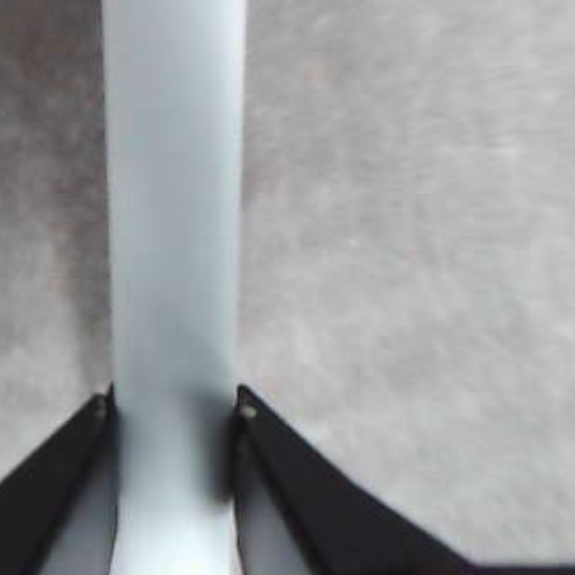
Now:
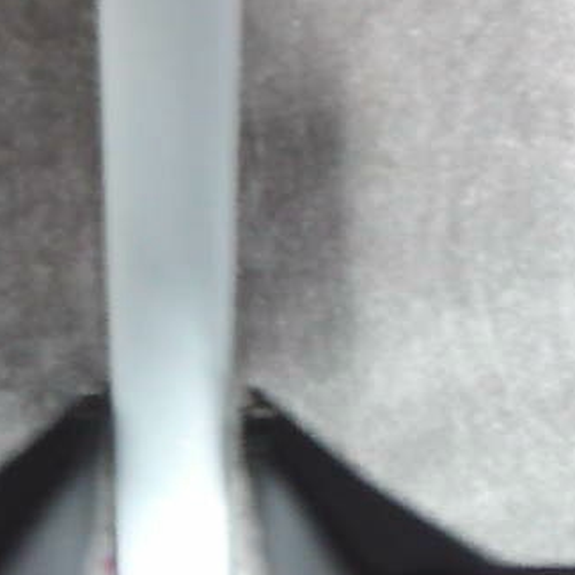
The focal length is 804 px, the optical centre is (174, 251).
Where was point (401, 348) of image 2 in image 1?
[392, 294]
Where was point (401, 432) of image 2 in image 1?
[399, 354]
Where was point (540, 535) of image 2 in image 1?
[511, 430]
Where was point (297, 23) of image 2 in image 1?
[299, 82]
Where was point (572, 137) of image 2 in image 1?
[493, 144]
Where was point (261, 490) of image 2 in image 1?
on the gripper
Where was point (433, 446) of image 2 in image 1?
[423, 364]
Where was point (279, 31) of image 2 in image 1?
[287, 87]
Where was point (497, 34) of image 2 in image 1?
[432, 80]
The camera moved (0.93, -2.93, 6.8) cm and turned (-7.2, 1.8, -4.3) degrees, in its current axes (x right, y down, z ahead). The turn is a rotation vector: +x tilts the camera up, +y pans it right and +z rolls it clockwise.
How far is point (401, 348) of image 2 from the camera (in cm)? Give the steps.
Match in image 1: (392, 294)
Lens distortion: small
Corrected for the turn = (392, 294) rotated by (7.2, -1.8, 4.3) degrees = (365, 208)
Parallax in y = 208 − 348 = -140 px
Pixels from centre = 208 − 251 = -43 px
Depth = (focal length × move down − pixels from centre × move ahead) ÷ parallax = (804 × (-2.93) − (-43) × 6.8) ÷ (-140) = (-2355.72 − (-292.4)) ÷ (-140) = -2063.32 ÷ (-140) = 14.7 cm
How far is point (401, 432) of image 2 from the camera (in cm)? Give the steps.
Match in image 1: (399, 354)
Lens distortion: small
Corrected for the turn = (399, 354) rotated by (7.2, -1.8, 4.3) degrees = (366, 267)
Parallax in y = 267 − 432 = -165 px
Pixels from centre = 267 − 251 = 16 px
Depth = (focal length × move down − pixels from centre × move ahead) ÷ parallax = (804 × (-2.93) − 16 × 6.8) ÷ (-165) = (-2355.72 − 108.8) ÷ (-165) = -2464.52 ÷ (-165) = 14.9 cm
